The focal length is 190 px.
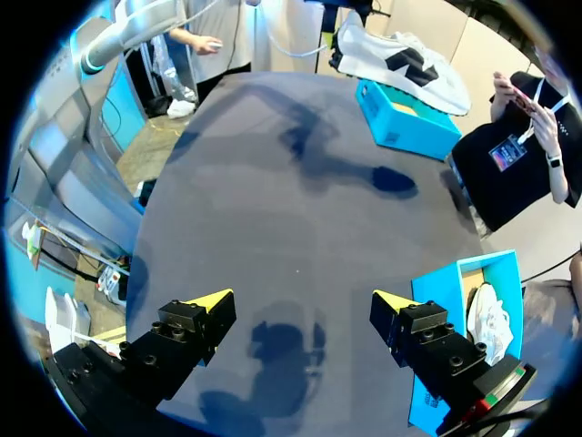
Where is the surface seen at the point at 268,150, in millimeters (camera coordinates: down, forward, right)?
(-194, 478, -93)

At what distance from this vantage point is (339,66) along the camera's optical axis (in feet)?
0.71

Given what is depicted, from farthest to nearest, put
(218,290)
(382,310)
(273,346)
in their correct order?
(218,290) > (273,346) > (382,310)

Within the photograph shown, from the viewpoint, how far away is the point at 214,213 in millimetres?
386

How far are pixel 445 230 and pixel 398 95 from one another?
65.8 centimetres

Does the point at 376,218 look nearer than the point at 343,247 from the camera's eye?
No

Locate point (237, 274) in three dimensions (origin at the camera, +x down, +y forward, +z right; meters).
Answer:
(0.095, 0.336, -0.124)

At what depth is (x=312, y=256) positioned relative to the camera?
0.36m

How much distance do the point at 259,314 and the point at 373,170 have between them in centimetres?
43.9

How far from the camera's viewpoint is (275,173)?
44.4cm

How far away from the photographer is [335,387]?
0.25 m

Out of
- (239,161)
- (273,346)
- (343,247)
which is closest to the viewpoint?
(273,346)

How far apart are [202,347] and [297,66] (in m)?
2.17

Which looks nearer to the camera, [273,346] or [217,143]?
[273,346]

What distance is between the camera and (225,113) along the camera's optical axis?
55.4 cm

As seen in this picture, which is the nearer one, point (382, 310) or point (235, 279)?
point (382, 310)

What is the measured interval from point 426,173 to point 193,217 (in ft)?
2.19

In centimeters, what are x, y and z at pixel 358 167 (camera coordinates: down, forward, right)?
(-15.0, 47.8, 14.6)

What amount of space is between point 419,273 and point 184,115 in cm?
252.9

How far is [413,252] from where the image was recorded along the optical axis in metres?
0.38

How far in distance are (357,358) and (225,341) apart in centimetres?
24.5

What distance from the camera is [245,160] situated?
1.500ft

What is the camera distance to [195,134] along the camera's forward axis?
50.0 cm
